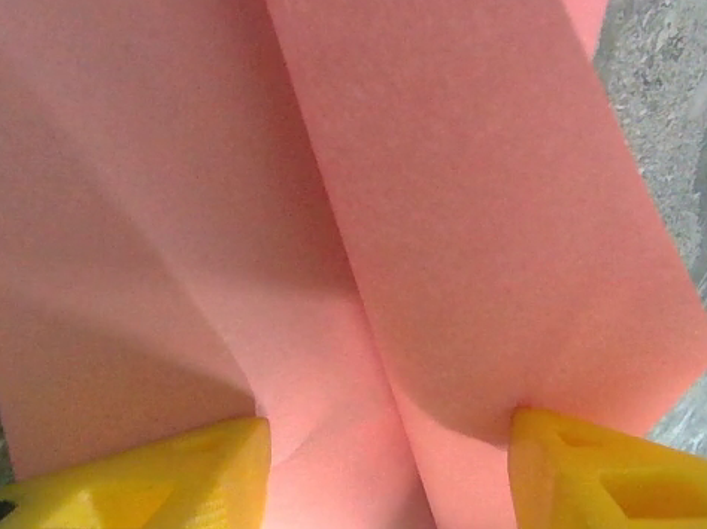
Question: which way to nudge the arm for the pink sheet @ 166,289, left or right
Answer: Left.

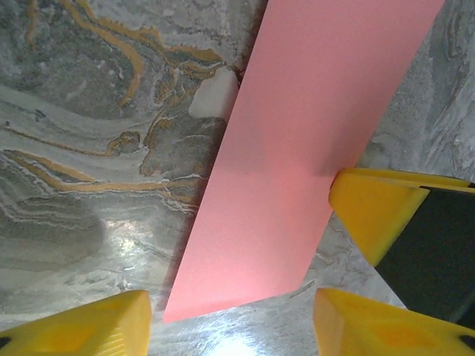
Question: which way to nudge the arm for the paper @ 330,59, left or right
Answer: Right.

